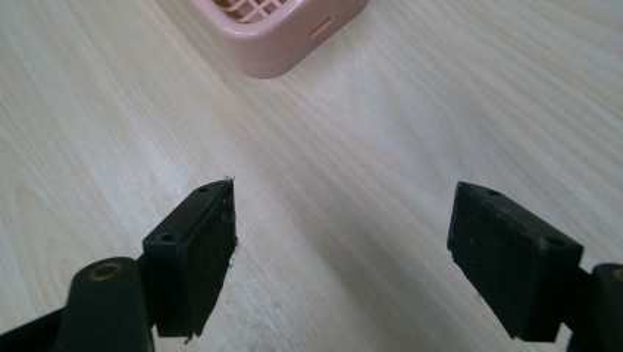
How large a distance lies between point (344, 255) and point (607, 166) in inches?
4.84

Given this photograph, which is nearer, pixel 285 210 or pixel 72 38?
pixel 285 210

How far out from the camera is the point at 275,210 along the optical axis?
6.10 inches

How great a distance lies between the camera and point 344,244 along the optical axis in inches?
5.82

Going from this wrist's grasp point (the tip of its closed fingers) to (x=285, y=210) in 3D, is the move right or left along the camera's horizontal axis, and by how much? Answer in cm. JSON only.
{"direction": "left", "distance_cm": 2.1}

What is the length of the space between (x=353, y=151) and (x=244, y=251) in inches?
2.80

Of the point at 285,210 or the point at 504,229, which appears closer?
the point at 504,229

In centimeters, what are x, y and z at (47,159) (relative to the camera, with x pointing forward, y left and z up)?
(17.6, 14.7, 0.9)

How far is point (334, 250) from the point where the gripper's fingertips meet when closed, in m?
0.045

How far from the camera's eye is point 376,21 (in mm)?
168

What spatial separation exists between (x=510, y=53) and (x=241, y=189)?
0.149 m

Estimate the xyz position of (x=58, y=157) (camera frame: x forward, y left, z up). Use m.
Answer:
(0.176, 0.140, 0.010)

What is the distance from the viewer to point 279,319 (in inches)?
5.71

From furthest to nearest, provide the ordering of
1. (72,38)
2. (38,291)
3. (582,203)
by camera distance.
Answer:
(72,38), (38,291), (582,203)

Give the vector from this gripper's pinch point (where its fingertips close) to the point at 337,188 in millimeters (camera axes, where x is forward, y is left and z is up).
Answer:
(41, -4, 0)

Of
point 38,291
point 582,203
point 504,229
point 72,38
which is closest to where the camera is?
point 504,229

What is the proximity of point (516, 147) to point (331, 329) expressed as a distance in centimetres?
11.9

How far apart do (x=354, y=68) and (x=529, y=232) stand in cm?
12.1

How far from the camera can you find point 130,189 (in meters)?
0.167

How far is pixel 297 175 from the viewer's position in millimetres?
157

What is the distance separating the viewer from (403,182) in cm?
15.0

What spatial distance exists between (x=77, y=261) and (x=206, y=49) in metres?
0.131

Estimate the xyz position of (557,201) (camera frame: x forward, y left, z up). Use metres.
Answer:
(0.140, -0.109, -0.012)

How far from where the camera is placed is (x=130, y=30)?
18.7cm

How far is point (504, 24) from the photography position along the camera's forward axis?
0.159 metres

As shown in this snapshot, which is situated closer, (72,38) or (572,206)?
(572,206)

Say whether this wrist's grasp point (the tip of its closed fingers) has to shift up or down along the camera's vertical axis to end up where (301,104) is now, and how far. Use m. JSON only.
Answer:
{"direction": "up", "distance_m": 0.043}
